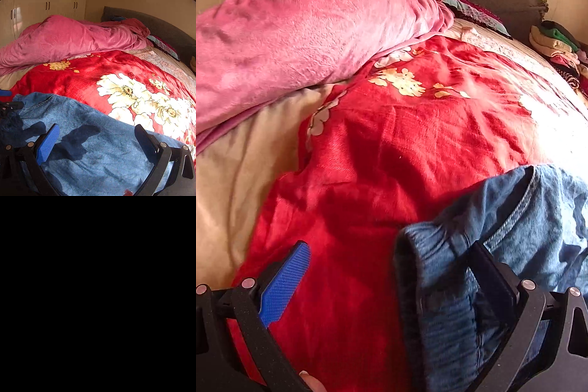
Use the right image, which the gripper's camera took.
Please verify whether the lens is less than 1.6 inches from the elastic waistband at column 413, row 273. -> No
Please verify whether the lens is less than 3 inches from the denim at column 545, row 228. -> No
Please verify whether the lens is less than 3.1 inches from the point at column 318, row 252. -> No
